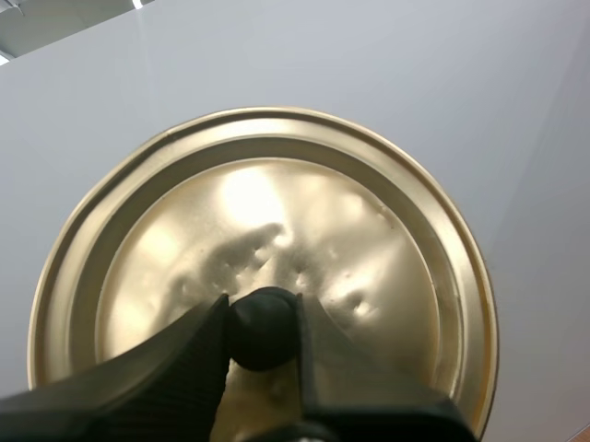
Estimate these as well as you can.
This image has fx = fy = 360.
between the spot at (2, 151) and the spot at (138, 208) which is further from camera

The spot at (2, 151)

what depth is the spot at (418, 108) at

0.433 m

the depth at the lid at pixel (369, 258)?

0.146 m

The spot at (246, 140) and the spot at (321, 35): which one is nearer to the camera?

The spot at (246, 140)

